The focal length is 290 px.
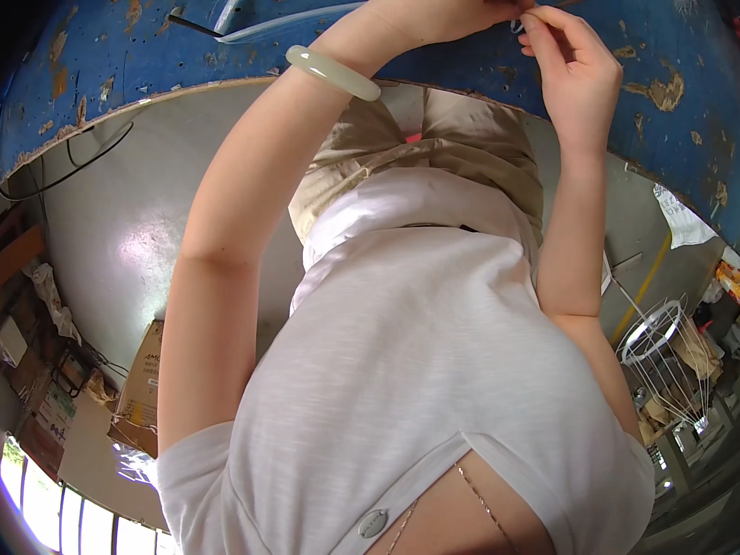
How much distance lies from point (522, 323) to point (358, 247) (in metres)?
0.150

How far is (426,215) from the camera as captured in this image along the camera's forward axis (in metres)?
0.280

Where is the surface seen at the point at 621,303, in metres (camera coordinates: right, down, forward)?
(1.664, 0.169, 1.338)

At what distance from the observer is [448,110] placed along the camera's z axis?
344 mm

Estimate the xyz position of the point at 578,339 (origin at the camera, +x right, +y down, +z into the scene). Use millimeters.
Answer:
(199, 60, 214)

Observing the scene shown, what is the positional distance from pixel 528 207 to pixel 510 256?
0.145 meters

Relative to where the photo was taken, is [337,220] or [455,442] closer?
[455,442]

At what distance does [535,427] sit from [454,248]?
13.9 centimetres

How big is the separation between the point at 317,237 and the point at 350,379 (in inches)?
9.10

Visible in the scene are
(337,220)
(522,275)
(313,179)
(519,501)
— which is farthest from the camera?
(313,179)

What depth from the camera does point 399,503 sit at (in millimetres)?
100

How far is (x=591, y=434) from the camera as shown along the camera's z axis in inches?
4.17

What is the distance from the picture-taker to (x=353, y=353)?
140 mm

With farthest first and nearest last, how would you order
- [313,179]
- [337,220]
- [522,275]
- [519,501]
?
[313,179] > [337,220] > [522,275] > [519,501]

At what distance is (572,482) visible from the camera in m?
0.091

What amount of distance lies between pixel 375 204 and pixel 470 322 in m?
0.171

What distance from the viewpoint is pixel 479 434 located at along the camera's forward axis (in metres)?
0.117

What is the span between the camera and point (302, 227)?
1.332 ft

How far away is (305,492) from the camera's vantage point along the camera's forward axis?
9.9cm

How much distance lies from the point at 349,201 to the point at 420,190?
7.9 centimetres

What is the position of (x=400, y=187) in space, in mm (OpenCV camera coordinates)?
(31, -95, 287)

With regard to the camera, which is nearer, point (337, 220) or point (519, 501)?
point (519, 501)

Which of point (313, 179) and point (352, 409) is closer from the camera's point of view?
point (352, 409)
